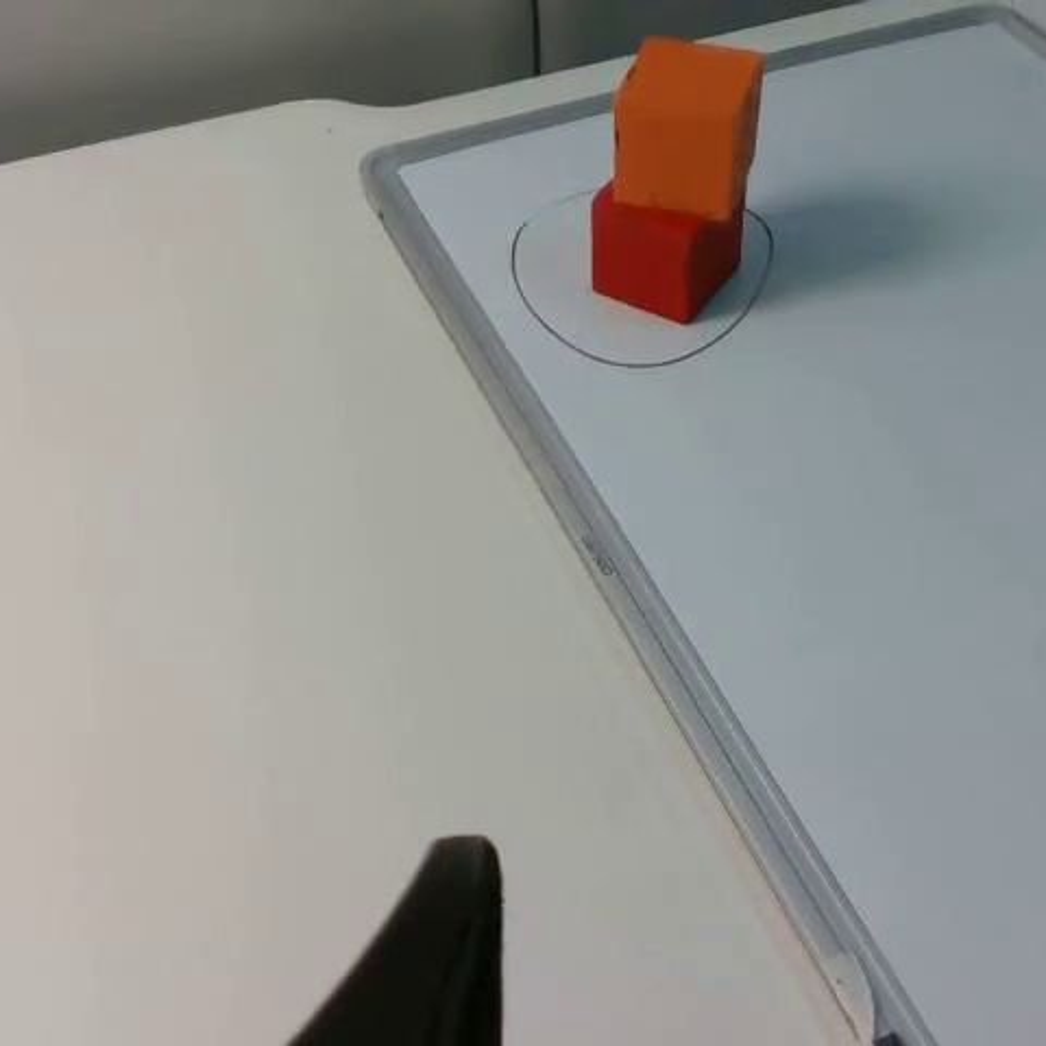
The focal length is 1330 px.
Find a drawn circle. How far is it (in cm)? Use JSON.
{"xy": [550, 251], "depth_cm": 63.1}
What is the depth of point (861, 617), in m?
0.486
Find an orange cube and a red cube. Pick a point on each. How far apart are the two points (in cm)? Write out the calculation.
Orange cube: at (691, 96), depth ≈ 52.9 cm
Red cube: at (661, 262), depth ≈ 57.4 cm
Offset in the image plane ≈ 5.6 cm
Depth offset = 57.4 - 52.9 = 4.5 cm
Straight-line distance = √(offset in the image plane² + depth offset²) = √(5.6² + 4.5²) = 7.2 cm
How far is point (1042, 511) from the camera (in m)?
0.519
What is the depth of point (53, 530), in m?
0.526
